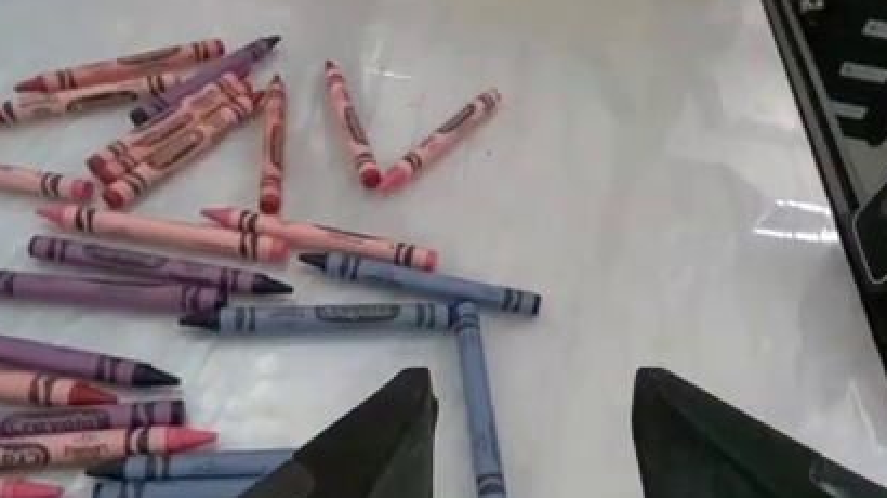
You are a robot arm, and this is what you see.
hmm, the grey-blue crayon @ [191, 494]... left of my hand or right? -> left
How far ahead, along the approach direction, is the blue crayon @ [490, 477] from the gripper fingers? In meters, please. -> 0.086
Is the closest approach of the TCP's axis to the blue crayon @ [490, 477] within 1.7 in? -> no
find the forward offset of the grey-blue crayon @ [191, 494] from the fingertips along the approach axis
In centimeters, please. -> 6.9
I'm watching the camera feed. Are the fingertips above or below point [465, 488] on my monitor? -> above
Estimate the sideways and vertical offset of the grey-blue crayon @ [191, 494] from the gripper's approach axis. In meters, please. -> left: 0.089 and down: 0.068
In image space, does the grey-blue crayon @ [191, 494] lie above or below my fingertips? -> below
